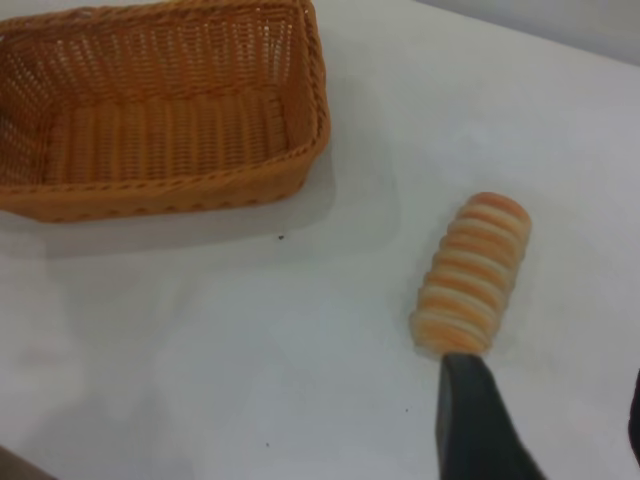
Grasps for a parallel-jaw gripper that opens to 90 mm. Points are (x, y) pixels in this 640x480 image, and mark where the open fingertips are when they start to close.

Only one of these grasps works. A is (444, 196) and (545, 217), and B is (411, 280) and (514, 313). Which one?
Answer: B

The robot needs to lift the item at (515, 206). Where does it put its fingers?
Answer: [[419, 258], [523, 298]]

